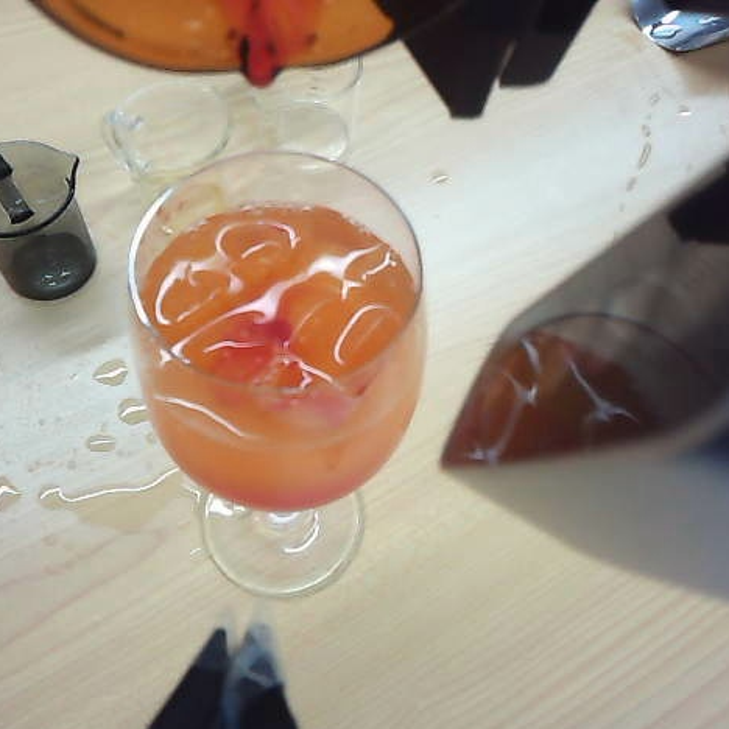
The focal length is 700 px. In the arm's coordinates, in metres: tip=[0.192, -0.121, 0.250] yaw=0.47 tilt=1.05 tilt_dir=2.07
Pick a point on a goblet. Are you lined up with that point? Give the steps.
Goblet: at (278, 365)
Going straight down, the gripper lands: below the picture
Error right in the picture ~ 0.001 m
Error up in the picture ~ 0.072 m
Picture right, in the arm's axes = (cos(yaw), sin(yaw)) = (cos(0.47), sin(0.47)) = (0.892, 0.453)
Picture up, in the arm's axes = (-sin(yaw), cos(yaw)) = (-0.453, 0.892)
Move = error right * picture right + error up * picture up = 0.001 * (0.892, 0.453) + 0.072 * (-0.453, 0.892) = (-0.032, 0.065) m
Target = tip + move = (0.192, -0.121) + (-0.032, 0.065) = (0.160, -0.056) m
Distance to move = sqrt((-0.032)**2 + 0.065**2) = 0.072 m
Lined up (within 0.02 m)? 0.072 >= 0.02, so no
